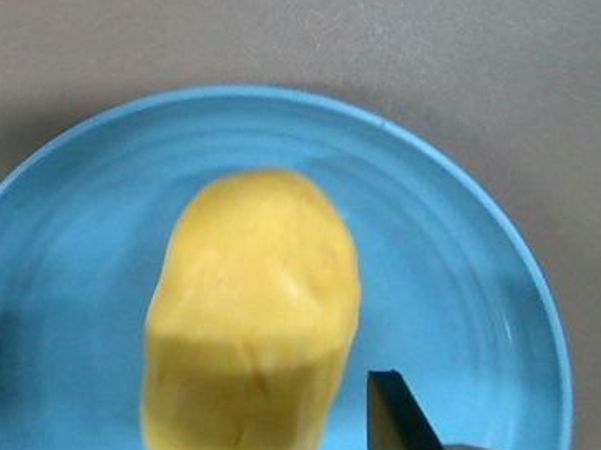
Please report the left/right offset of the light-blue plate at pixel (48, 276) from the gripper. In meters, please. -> 0.044 meters left
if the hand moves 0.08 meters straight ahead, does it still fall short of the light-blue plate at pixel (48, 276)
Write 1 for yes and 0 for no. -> 0
